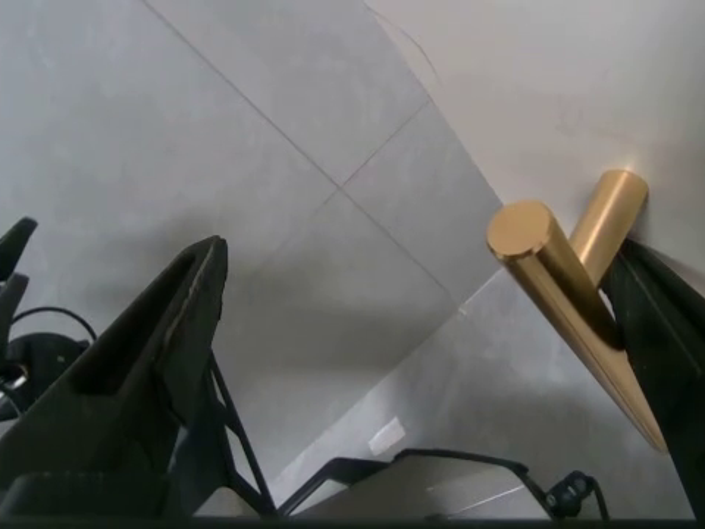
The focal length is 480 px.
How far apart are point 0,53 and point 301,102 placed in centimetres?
28.8

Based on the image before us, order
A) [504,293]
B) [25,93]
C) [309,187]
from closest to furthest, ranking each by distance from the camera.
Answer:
[25,93] < [309,187] < [504,293]

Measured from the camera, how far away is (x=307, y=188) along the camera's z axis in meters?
0.643

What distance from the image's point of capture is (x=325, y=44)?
0.542 metres

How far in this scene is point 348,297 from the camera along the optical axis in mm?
791

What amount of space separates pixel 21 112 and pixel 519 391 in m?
0.755

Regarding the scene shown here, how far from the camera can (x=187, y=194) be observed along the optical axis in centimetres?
59.3

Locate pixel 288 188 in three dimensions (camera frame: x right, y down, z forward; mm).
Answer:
(-84, -99, 633)

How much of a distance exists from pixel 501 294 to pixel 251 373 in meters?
0.467

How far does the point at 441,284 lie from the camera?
2.808ft

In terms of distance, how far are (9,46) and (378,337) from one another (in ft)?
2.140

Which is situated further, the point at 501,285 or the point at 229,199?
the point at 501,285

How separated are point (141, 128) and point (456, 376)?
2.087 feet

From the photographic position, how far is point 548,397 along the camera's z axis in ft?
2.435

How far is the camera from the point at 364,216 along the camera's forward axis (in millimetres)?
704

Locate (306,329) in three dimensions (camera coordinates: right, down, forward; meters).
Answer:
(-0.077, 0.108, 0.800)

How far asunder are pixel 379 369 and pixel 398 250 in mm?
286

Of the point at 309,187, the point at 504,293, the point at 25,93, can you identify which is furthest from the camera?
the point at 504,293

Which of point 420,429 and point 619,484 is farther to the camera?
point 420,429

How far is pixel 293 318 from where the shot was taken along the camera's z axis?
2.536 feet

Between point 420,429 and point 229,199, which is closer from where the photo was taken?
point 229,199

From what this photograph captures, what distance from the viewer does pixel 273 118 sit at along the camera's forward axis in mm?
571

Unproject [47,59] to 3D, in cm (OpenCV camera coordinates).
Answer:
(-28.9, -19.5, 46.5)
